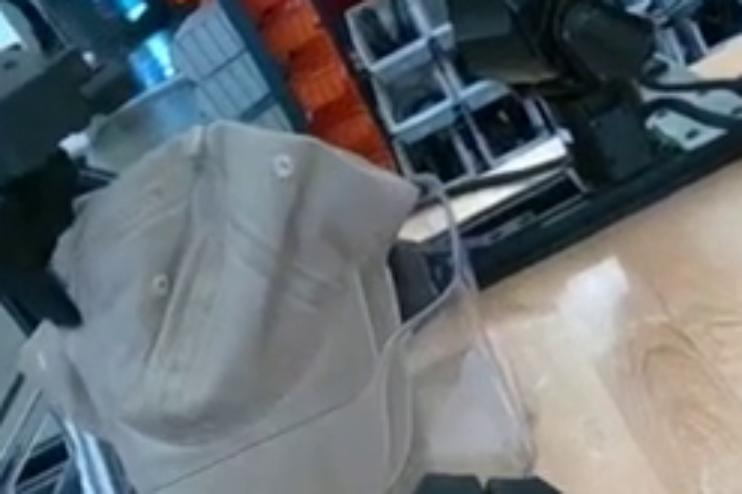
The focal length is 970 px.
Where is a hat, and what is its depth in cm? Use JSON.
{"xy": [222, 372], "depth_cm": 39.8}
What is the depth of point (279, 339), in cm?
39.6
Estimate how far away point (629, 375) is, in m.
0.477
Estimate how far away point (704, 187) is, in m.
0.596
